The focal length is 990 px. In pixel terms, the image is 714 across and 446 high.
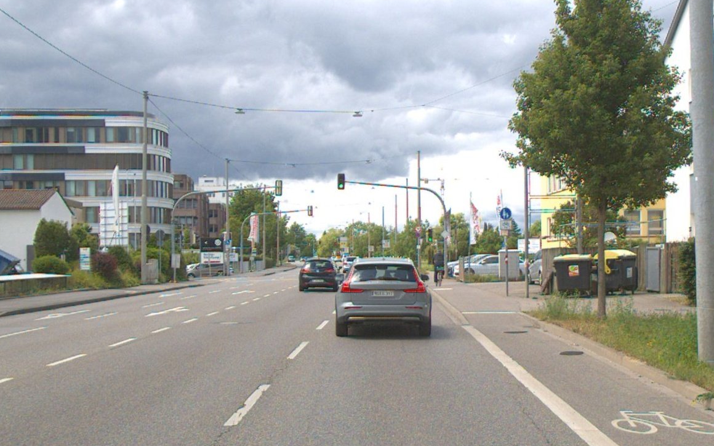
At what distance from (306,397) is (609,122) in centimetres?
1177

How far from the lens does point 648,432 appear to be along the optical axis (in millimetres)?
8499

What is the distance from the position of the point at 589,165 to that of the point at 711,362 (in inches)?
372

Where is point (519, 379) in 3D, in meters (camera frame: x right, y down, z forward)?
(2.01, 1.85, 12.17)

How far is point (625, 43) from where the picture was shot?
20988 mm

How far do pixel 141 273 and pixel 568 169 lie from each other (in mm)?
38941

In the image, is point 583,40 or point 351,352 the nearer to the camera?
point 351,352

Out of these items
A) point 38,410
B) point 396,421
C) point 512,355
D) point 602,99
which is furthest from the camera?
point 602,99

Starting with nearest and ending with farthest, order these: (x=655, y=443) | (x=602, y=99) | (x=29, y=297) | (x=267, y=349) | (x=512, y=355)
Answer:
1. (x=655, y=443)
2. (x=512, y=355)
3. (x=267, y=349)
4. (x=602, y=99)
5. (x=29, y=297)

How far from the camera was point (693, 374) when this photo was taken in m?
11.4

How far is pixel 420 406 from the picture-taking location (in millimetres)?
9883

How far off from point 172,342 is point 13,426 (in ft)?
29.1

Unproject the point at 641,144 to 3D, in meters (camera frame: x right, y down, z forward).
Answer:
(6.17, -1.63, 21.34)

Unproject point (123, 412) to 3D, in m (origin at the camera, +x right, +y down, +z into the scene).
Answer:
(-2.21, 1.71, 9.47)

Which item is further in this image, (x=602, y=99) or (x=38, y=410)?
(x=602, y=99)

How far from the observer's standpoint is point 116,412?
9.53 m

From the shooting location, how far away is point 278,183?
213 ft

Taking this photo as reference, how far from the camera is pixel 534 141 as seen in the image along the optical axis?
22.2 meters

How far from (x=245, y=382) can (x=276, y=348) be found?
4322 millimetres

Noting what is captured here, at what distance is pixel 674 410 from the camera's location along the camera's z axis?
32.3ft

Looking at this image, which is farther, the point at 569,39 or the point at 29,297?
the point at 29,297

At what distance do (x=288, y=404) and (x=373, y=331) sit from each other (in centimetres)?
1025

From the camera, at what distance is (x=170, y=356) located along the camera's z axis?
1483 cm
